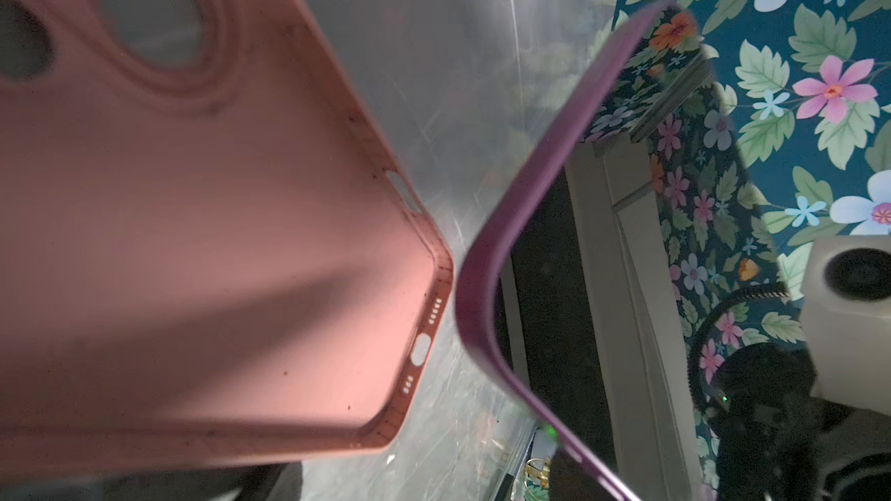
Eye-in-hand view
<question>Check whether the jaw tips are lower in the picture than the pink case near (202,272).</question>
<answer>yes</answer>
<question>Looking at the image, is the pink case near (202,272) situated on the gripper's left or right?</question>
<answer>left</answer>
